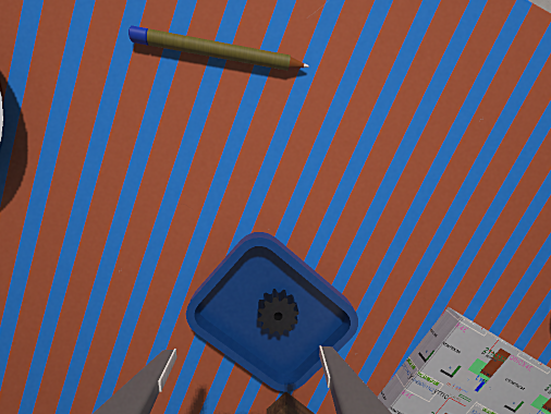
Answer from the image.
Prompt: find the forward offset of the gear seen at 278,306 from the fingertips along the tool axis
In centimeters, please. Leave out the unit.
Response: 10.5

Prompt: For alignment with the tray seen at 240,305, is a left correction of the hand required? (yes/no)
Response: yes

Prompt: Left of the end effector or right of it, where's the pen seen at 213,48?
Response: left

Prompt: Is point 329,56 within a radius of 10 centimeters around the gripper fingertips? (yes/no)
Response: no

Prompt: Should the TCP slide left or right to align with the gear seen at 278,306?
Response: right

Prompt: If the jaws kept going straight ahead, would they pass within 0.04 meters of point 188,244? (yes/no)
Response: no

